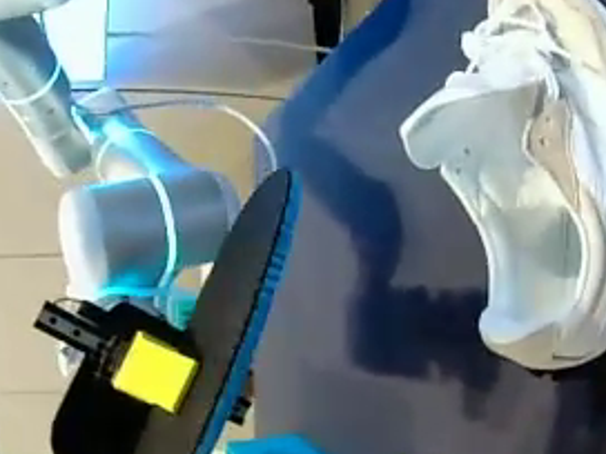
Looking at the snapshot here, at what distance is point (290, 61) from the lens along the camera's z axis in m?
2.419

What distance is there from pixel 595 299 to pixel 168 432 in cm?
22.1

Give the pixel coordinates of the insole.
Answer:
(190,415)

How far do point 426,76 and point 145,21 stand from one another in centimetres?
206.1

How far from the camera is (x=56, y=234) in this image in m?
2.065

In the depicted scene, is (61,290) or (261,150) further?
(61,290)

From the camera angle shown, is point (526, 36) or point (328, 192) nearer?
point (526, 36)

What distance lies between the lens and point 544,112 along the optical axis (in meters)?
0.224

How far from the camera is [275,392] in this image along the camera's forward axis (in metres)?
0.936

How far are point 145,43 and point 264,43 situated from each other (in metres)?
0.607

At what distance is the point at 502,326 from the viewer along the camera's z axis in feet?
0.781

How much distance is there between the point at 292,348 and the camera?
86.4cm

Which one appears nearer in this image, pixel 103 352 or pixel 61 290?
pixel 103 352

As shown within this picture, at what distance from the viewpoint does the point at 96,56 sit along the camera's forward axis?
5.757 ft

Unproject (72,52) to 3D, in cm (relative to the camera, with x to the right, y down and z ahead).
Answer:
(-92.1, -76.3, 170.4)

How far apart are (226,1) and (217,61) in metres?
0.374

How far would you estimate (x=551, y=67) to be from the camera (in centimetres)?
23.0

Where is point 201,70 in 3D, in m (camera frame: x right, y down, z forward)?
(-0.479, -0.795, 2.229)
